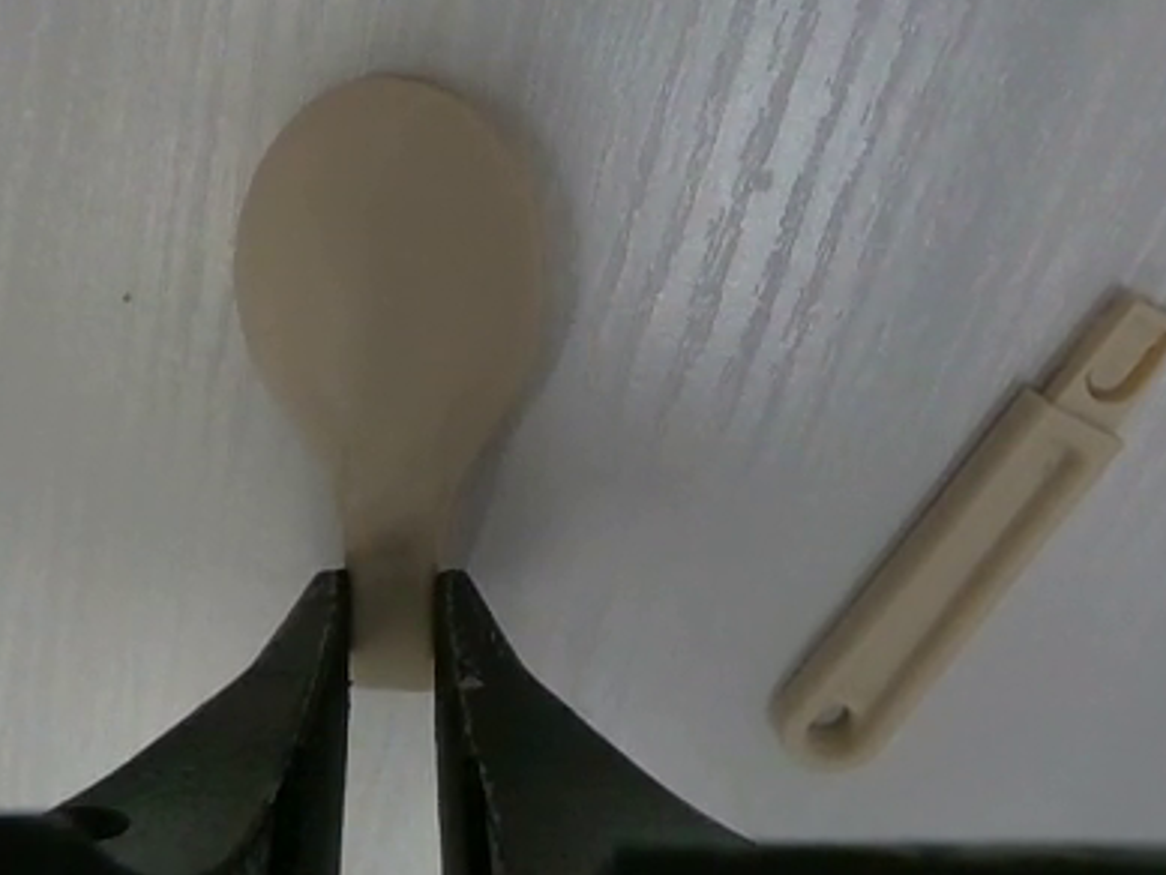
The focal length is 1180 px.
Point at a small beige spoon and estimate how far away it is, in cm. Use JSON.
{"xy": [391, 262], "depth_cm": 13.0}
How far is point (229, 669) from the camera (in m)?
0.163
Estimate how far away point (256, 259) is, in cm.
13.3
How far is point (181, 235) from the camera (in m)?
0.136
